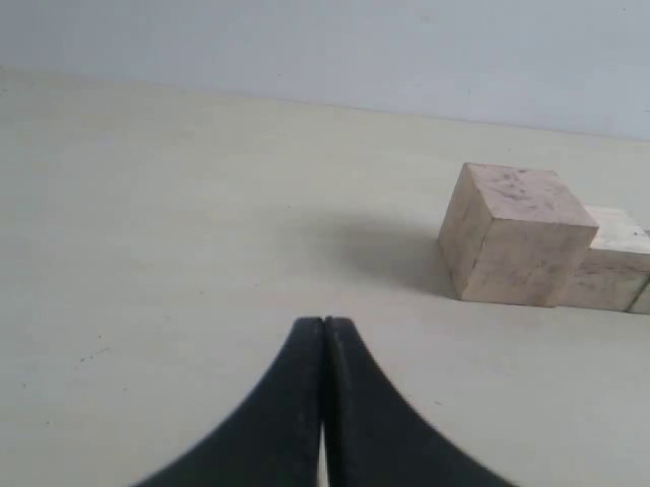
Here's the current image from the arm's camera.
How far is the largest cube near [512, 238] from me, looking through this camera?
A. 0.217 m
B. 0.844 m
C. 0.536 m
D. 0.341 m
D
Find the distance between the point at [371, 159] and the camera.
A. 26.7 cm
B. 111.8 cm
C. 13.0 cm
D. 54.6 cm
D
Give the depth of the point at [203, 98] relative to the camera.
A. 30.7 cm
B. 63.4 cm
B
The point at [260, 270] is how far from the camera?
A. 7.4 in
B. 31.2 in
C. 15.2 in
C
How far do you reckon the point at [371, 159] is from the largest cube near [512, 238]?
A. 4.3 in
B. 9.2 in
B
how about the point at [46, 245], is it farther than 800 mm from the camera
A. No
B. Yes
A
